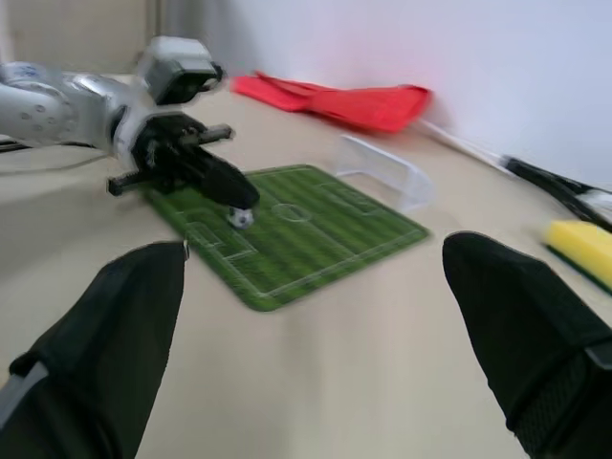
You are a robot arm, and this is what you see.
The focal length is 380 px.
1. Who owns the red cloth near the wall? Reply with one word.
Unknown
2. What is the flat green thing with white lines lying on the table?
It is a miniature soccer field mat.
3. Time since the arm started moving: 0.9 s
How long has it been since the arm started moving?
It has been 0.9 s since the arm started moving.
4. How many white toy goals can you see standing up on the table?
Just one
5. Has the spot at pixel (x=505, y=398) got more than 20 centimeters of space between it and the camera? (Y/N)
N
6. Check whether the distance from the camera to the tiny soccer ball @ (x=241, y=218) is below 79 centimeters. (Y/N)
Y
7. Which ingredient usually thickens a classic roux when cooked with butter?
Flour
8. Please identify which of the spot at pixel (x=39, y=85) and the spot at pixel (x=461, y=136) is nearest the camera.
the spot at pixel (x=39, y=85)
